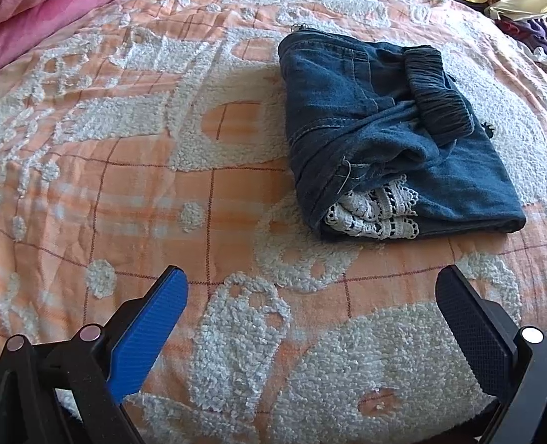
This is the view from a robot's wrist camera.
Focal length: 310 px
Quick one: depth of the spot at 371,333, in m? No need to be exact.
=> about 0.16m
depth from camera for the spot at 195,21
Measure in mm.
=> about 304mm
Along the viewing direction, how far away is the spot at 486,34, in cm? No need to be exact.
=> about 45cm
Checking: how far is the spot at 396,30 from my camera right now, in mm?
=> about 365mm
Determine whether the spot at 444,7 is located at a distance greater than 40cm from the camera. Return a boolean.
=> true
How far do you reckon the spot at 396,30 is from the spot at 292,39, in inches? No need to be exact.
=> about 10in
